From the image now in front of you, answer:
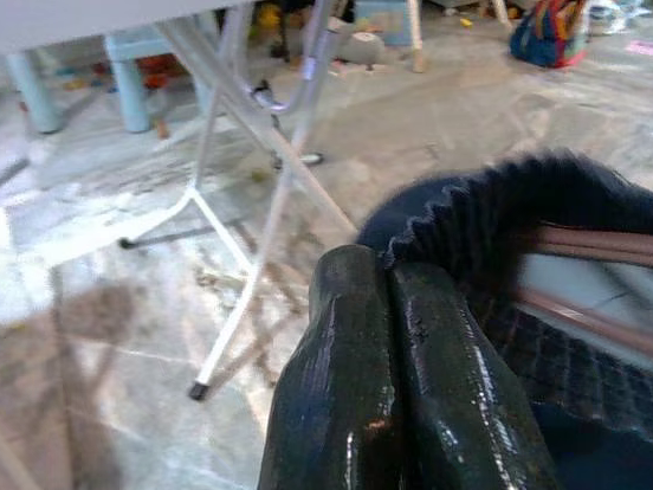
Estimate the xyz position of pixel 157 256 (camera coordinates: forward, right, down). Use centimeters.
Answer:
(120.4, -41.4, 2.8)

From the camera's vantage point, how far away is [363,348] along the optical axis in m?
0.062

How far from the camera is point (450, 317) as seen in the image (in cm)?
6.8

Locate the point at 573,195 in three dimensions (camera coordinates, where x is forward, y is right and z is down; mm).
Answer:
(112, 59, -12)

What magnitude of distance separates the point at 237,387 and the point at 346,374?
92.6 cm

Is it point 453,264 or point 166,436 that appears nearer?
point 453,264

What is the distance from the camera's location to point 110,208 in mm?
1354

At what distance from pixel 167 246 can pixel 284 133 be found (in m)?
0.519

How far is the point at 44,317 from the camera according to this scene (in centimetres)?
108.6

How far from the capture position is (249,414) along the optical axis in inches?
35.06

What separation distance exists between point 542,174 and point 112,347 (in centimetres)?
106.1

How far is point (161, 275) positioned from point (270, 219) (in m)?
0.420

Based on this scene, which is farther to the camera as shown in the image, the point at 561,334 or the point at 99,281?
the point at 99,281

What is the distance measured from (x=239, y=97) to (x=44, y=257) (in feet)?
2.706

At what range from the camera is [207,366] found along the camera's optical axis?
926mm

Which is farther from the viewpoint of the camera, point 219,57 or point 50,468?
point 50,468

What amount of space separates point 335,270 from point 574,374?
7.5cm

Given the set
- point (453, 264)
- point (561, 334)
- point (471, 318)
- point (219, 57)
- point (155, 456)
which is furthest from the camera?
point (155, 456)

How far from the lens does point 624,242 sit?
113mm

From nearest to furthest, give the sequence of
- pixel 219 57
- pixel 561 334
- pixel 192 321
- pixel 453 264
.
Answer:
pixel 453 264
pixel 561 334
pixel 219 57
pixel 192 321

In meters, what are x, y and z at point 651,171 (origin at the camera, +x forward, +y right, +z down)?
(1.347, 0.945, -0.215)

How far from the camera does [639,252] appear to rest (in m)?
0.111

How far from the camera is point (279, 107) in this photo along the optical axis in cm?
86.1
